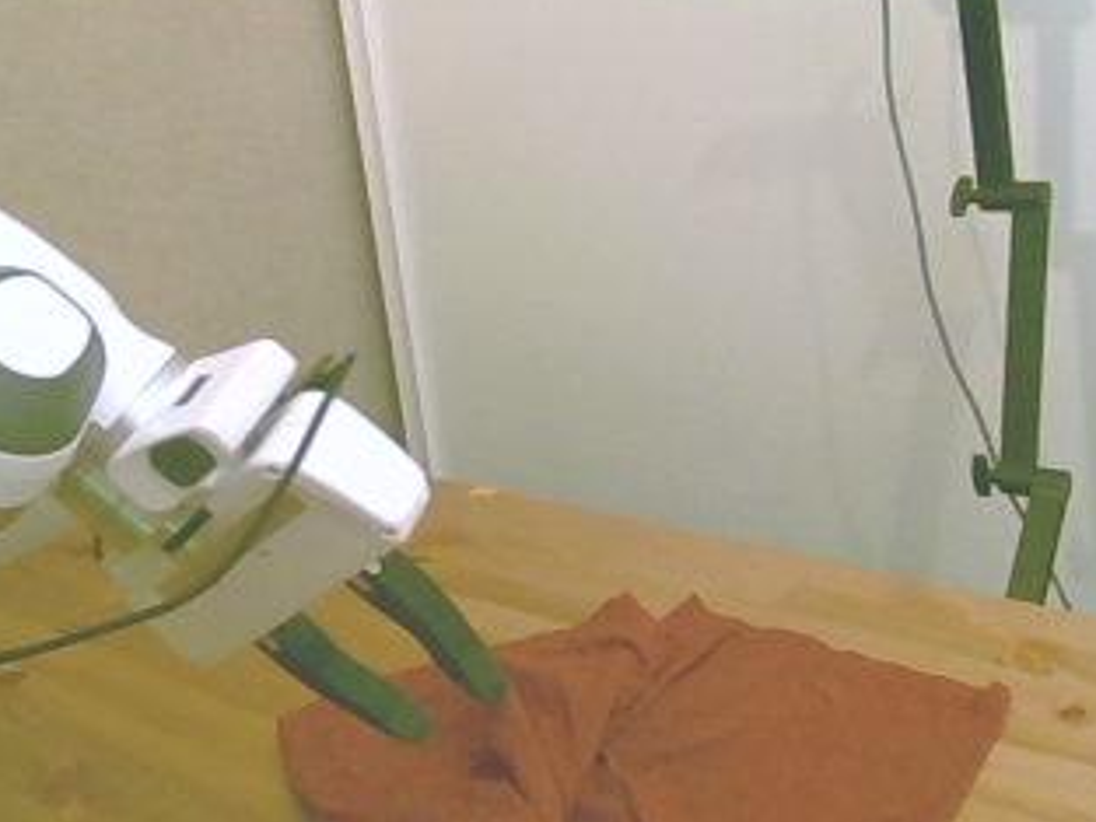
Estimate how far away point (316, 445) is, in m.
0.600
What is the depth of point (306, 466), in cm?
59.3
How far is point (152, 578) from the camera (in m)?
0.699
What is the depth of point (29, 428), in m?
0.530
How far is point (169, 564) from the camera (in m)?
0.686
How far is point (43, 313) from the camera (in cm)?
57.0
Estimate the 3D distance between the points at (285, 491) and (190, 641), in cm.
14.8
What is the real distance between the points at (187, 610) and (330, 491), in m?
0.153
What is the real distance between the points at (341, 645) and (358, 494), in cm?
14.6
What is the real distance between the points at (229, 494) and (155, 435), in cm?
4.4
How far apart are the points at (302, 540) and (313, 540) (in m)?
0.006
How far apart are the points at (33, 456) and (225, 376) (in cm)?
10.5
